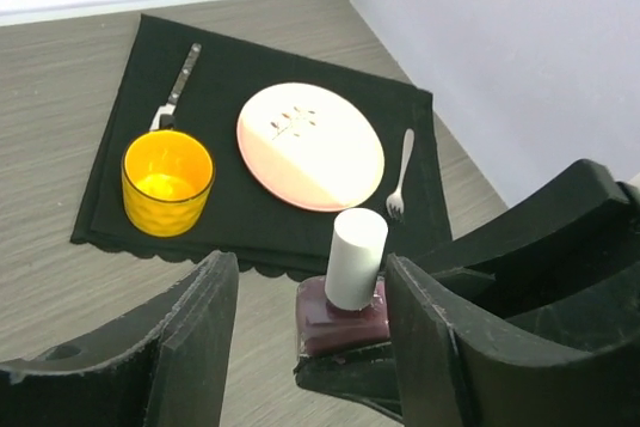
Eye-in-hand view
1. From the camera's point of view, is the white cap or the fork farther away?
The fork, by depth.
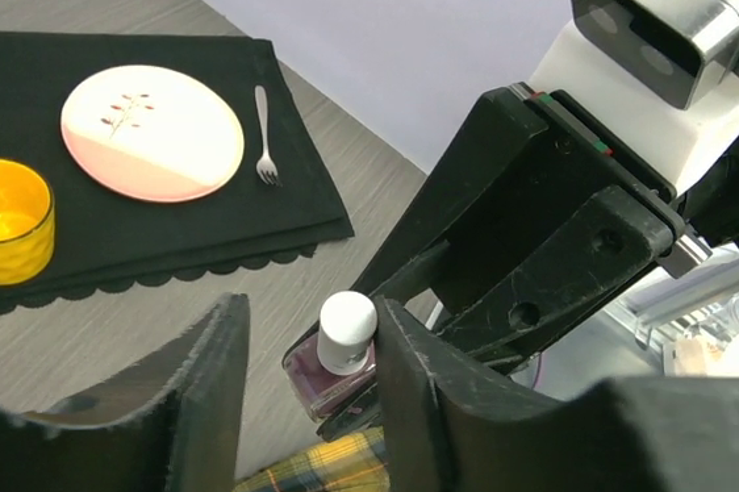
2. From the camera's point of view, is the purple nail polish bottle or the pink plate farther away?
The pink plate, by depth.
